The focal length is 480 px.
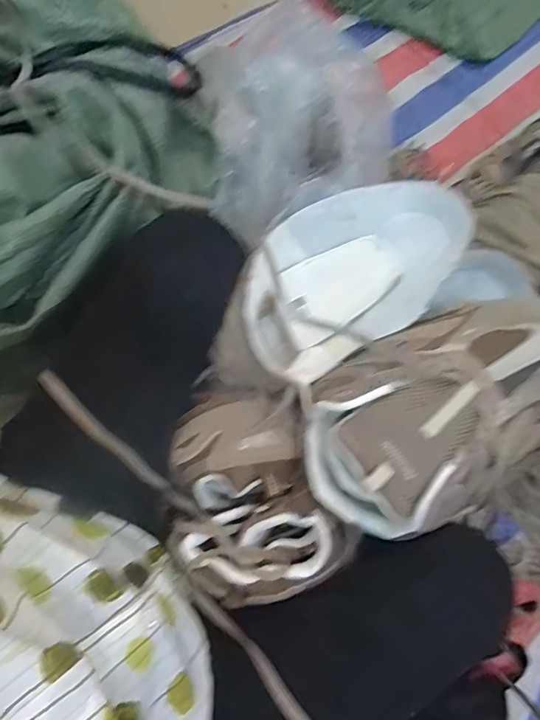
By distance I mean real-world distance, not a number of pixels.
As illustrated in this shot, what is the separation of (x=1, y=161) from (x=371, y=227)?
0.348 m

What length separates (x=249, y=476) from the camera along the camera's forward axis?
16.56 inches

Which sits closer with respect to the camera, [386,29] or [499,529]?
[499,529]

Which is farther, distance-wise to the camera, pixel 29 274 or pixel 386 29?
pixel 386 29

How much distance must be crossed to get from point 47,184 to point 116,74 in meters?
0.143

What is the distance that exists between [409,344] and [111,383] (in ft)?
1.370

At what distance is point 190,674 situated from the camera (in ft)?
1.151

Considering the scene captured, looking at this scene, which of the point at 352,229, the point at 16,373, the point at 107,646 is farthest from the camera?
the point at 16,373

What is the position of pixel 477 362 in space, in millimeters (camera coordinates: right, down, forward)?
(168, 2, 390)

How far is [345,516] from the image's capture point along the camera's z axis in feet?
1.298

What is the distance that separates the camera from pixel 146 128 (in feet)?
1.632

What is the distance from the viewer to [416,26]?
1.051 meters

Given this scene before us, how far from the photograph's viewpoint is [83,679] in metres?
0.271

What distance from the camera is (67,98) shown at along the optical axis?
43.0 centimetres

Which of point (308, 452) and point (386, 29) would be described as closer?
point (308, 452)

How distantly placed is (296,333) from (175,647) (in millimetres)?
303

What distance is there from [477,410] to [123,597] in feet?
0.984

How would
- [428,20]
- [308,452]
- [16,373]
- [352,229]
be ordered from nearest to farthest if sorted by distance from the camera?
[308,452] < [352,229] < [16,373] < [428,20]

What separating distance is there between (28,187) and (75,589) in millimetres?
331

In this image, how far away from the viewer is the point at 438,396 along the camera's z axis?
1.252ft

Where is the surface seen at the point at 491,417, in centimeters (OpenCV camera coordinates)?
(17.9, 4.6, 38.9)

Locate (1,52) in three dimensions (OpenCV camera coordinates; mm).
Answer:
(-263, -302, 472)

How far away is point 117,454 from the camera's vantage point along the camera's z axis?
444mm
